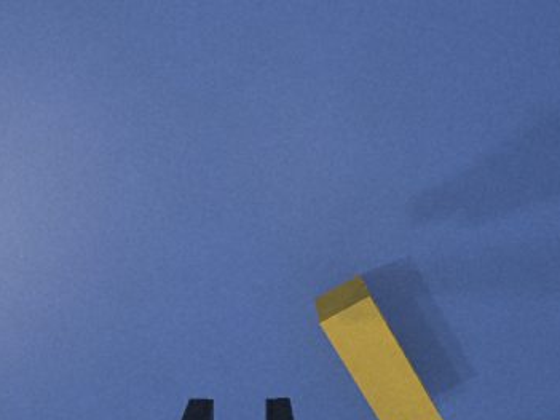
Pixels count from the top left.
Give the depth of the point at (x=225, y=187) relative to the camera. Reply in plain English. Answer: In camera coordinates, the point at (x=225, y=187) has a depth of 10.8 inches.
Tell me how far into the scene the block near (x=377, y=361) sits, measured from the camera. Reply in plain English. Answer: Seen from the camera, the block near (x=377, y=361) lies at a depth of 10.5 inches.
Not the pixel distance, the real one: how far is the block near (x=377, y=361) from the point at (x=157, y=157)? Reply in plain English. Answer: Between the block near (x=377, y=361) and the point at (x=157, y=157), the distance is 6.5 inches.
Depth to the point at (x=492, y=278), please. Reply in plain English. Answer: The distance from the camera to the point at (x=492, y=278) is 11.4 inches.
checking depth order, the point at (x=69, y=34) or the point at (x=37, y=379) nearer the camera? Reply in plain English. Answer: Of the point at (x=69, y=34) and the point at (x=37, y=379), the camera is closer to the point at (x=69, y=34).
Can you tell how far the point at (x=157, y=157) is from the camera? Reply in plain English. Answer: The picture puts the point at (x=157, y=157) at a depth of 10.6 inches.
Measure the straight-line distance from the point at (x=37, y=379) to the point at (x=225, y=187). Reply in plain English. Answer: The distance separating the point at (x=37, y=379) and the point at (x=225, y=187) is roughly 6.7 inches.
